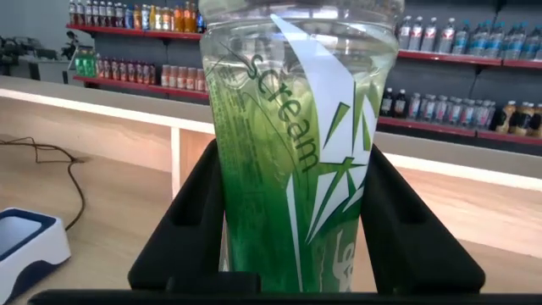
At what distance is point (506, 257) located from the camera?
1.536ft

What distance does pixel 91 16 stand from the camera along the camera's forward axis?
2071 millimetres

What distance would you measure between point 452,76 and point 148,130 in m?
1.878

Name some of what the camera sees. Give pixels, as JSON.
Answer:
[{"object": "bottle", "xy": [295, 127]}]

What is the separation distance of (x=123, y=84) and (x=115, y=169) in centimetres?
186.5

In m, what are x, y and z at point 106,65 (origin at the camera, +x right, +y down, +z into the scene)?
(-1.309, -0.696, 2.181)

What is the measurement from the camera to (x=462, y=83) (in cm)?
175.7

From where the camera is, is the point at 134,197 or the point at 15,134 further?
the point at 15,134

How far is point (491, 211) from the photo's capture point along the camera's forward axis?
46.0 centimetres

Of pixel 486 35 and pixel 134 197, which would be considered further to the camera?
pixel 486 35

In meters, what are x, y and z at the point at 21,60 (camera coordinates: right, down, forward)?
(-2.818, -1.050, 3.112)

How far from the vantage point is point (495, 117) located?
1628mm

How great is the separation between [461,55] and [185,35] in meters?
1.778

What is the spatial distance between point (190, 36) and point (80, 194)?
5.707ft

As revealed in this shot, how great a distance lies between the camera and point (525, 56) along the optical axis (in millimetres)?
1504

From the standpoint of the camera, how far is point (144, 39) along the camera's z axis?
2284 mm

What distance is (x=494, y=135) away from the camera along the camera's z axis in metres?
1.596
